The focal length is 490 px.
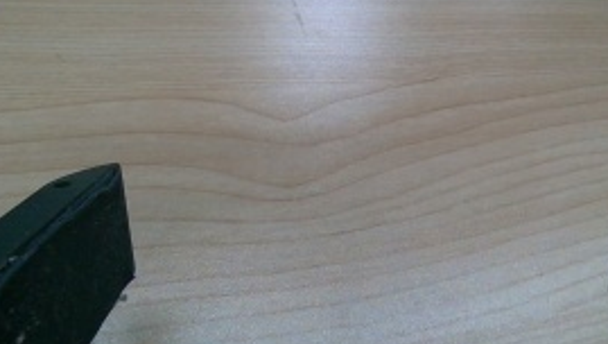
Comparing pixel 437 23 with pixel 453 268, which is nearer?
pixel 453 268

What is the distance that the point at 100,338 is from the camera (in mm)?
106

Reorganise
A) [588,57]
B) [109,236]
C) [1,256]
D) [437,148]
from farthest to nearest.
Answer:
[588,57] → [437,148] → [109,236] → [1,256]

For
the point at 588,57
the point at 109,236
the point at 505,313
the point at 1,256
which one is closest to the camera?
the point at 1,256

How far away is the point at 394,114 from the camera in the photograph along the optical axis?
0.158 m

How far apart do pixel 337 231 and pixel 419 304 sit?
27 mm

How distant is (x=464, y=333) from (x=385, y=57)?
0.099m

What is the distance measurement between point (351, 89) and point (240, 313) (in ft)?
0.273

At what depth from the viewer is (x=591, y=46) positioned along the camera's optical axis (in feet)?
0.636

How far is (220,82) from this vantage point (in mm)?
157

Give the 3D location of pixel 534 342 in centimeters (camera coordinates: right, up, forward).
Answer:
(5.6, -4.1, 11.6)

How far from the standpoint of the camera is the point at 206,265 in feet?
0.390

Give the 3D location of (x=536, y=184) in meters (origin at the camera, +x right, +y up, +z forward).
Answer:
(0.071, -0.004, 0.146)

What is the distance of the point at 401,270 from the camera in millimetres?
124

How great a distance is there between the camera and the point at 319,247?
12.5 centimetres

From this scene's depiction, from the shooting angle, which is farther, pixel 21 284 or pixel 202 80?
pixel 202 80

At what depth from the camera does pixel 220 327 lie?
0.111 m

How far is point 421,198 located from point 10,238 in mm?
102

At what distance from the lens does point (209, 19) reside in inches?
6.92

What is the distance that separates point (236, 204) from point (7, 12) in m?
0.108

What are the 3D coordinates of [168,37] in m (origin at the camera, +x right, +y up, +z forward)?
(-0.046, 0.045, 0.167)

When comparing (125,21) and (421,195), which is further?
(125,21)

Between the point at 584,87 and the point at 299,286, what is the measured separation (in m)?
0.134
